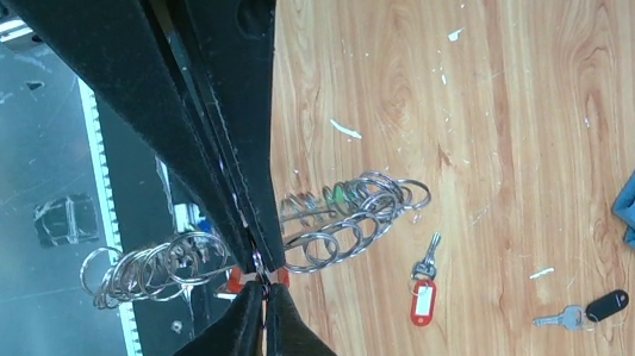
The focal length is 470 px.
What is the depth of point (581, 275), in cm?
47.4
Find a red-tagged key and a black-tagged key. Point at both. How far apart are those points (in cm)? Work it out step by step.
Red-tagged key: at (422, 303), depth ~ 46.7 cm
Black-tagged key: at (605, 305), depth ~ 47.5 cm
Difference in the image plane ~ 19.4 cm
Depth difference = 47.5 - 46.7 = 0.8 cm
Total distance = sqrt(difference in the image plane**2 + depth difference**2) = sqrt(19.4**2 + 0.8**2) = 19.4 cm
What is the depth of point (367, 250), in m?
0.460
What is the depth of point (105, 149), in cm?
43.5
